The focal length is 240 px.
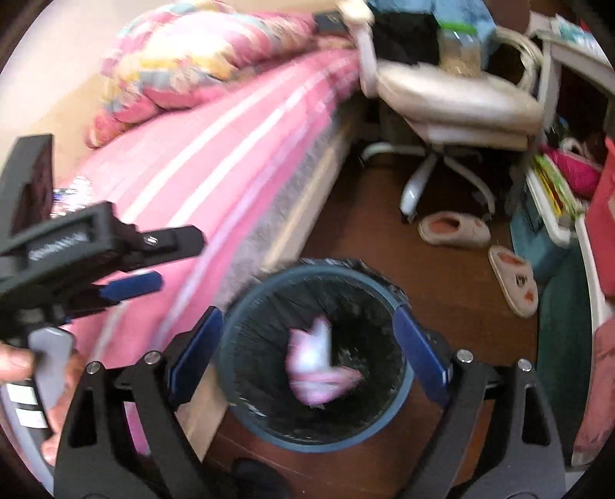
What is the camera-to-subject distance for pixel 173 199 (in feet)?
0.94

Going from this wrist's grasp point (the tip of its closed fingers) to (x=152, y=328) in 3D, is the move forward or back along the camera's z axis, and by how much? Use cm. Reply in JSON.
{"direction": "forward", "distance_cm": 9.6}

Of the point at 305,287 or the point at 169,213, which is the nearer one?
the point at 169,213

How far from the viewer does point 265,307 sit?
14.93 inches

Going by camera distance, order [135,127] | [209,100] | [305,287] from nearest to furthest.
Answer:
1. [305,287]
2. [209,100]
3. [135,127]

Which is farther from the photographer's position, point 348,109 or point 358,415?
point 348,109

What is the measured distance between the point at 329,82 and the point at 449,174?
0.64 meters

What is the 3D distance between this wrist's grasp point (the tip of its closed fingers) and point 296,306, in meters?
0.30

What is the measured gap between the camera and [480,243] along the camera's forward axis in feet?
2.05

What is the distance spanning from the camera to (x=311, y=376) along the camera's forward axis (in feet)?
1.27

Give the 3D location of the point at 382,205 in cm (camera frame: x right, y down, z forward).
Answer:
(26.8, -15.1, 83.3)

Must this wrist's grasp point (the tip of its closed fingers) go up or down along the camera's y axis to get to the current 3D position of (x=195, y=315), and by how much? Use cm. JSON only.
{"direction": "down", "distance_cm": 5.7}

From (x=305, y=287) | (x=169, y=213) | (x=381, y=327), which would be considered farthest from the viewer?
(x=305, y=287)

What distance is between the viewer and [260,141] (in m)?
0.39

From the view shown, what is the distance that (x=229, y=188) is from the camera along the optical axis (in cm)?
33.7

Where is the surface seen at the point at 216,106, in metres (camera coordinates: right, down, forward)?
(-0.203, -0.309, 0.426)

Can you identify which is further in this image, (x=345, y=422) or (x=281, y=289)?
(x=281, y=289)

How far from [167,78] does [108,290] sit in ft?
2.03

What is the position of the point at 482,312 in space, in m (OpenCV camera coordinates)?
(0.490, 0.187, 0.518)

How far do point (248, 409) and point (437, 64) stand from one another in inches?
38.88

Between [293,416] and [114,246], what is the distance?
1.244 ft

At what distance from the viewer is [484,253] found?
62.1 centimetres

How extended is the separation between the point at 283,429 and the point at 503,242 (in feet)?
2.78

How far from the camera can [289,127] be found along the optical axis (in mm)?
444

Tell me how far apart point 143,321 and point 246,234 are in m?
0.21

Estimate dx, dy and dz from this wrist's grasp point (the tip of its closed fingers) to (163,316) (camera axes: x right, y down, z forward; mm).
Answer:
(-177, 48, 110)

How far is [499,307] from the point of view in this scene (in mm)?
509
